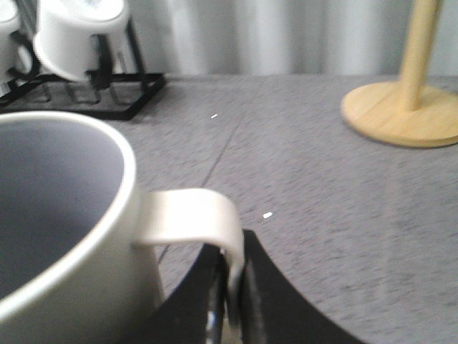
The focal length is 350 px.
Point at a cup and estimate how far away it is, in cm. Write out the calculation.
Pixel: (80, 32)
Endpoints: (35, 35), (121, 46)
Apparent size = √((121 - 35)² + (46 - 35)²) = 87 px
Actual size ≈ 9.1 cm
Depth = focal length × actual size / apparent size = 350 × 9.1 / 87 = 36.6 cm
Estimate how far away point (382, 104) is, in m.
0.372
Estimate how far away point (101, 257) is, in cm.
6.8
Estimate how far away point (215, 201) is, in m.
0.093
